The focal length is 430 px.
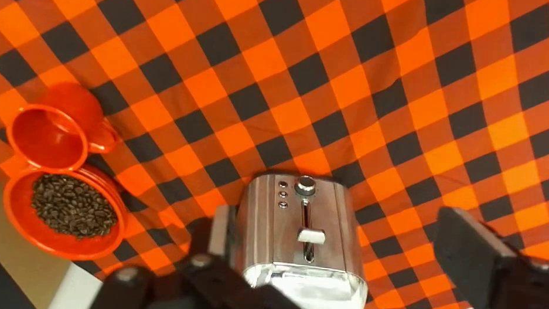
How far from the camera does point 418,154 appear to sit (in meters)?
0.589

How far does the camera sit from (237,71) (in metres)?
0.531

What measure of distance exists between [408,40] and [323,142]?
16.2 cm

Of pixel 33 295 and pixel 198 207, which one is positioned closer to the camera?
pixel 198 207

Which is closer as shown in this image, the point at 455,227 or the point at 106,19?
the point at 455,227

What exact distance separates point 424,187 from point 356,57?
0.221 meters

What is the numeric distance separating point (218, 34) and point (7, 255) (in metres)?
0.848

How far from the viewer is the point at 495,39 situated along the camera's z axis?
0.504 m

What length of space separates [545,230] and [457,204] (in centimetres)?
14.5

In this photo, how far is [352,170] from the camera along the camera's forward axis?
60.7 centimetres

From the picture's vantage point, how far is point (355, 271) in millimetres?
491

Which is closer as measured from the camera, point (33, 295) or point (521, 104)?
point (521, 104)

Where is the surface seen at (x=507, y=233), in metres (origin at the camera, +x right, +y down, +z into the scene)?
(0.350, 0.120, 0.660)

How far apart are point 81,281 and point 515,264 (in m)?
1.286

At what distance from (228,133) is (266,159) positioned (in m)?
0.065

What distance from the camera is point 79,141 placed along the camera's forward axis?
1.773 feet

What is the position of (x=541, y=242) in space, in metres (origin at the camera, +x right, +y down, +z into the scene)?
(0.404, 0.134, 0.667)

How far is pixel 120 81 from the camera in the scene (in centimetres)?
54.0

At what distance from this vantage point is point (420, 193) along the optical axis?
62.2cm

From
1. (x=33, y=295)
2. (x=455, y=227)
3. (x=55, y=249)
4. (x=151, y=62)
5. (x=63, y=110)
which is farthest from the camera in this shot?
(x=33, y=295)

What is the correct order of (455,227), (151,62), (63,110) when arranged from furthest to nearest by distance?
(151,62), (63,110), (455,227)

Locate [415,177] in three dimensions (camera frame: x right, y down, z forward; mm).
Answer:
(197, 33, 609)

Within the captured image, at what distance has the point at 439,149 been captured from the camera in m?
0.584
